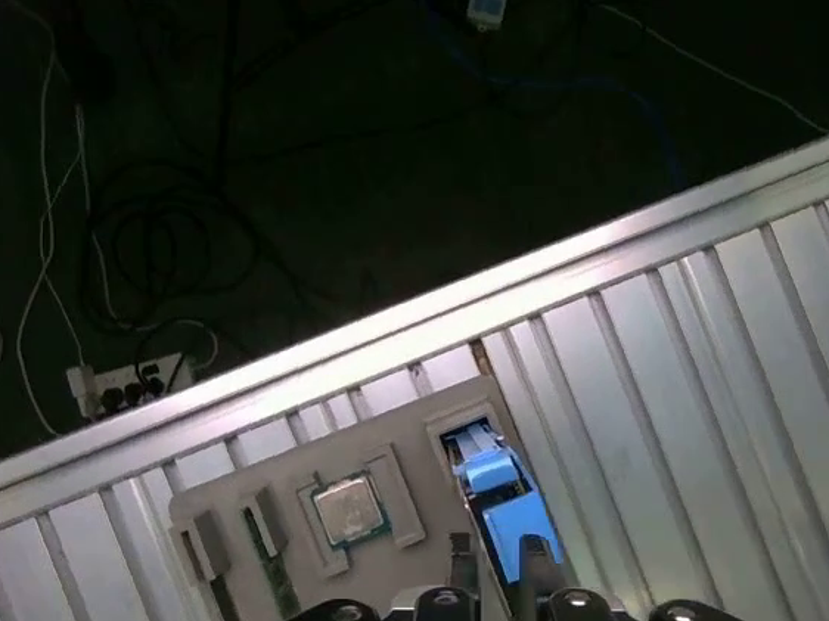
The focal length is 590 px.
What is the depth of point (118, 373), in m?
1.139
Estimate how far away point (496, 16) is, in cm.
118.2
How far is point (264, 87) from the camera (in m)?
1.164
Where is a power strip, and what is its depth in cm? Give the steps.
Location: (111, 393)
Endpoints: (72, 395), (192, 379)
Size in the image = sqrt((192 - 72)**2 + (395 - 379)**2) = 121 px
Real size ~ 22.4 cm
Distance from the camera = focal length * real size / size in the image = 590 * 22.4 / 121 = 109.2 cm
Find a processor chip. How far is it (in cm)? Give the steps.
Location: (347, 505)
Endpoints: (322, 521), (377, 500)
Size in the image = sqrt((377 - 322)**2 + (521 - 500)**2) = 59 px
Real size ~ 3.4 cm
Distance from the camera = focal length * real size / size in the image = 590 * 3.4 / 59 = 34.0 cm
